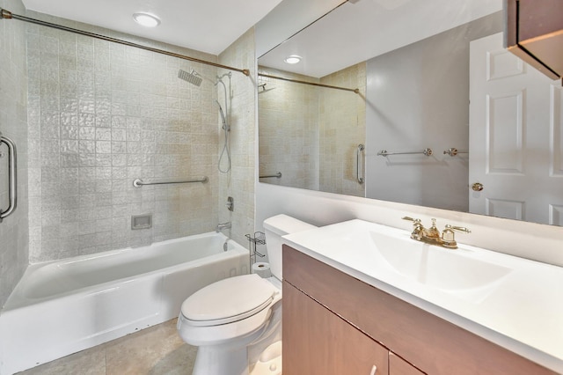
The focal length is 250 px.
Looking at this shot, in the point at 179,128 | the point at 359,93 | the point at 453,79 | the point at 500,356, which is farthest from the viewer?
the point at 179,128

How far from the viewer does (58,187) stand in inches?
80.4

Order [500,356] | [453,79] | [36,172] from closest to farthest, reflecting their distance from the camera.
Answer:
[500,356] → [453,79] → [36,172]

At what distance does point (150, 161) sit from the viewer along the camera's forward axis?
2412 mm

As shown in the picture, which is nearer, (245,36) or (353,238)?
(353,238)

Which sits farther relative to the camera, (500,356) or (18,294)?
(18,294)

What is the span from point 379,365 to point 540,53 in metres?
0.75

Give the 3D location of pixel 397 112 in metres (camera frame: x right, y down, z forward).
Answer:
(0.54, -0.35, 1.18)

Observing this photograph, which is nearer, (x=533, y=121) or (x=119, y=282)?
(x=533, y=121)

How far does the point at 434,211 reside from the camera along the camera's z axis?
101 cm

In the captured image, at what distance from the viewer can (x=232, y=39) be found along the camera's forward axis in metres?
2.35

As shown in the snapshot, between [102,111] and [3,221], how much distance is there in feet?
3.65

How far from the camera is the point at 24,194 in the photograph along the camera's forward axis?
185cm

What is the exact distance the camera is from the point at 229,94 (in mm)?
2537

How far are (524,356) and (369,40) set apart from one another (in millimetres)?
1362

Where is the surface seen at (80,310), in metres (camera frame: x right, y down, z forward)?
(-1.28, 0.78, 1.61)

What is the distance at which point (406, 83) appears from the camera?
3.73 feet

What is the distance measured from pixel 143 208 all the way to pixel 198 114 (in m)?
1.08

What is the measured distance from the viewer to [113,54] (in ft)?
7.21

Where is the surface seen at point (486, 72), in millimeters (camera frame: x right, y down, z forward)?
(709, -398, 876)

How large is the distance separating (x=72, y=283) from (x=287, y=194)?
1.88 metres

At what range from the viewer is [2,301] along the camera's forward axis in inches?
57.2

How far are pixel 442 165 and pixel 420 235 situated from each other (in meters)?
0.30
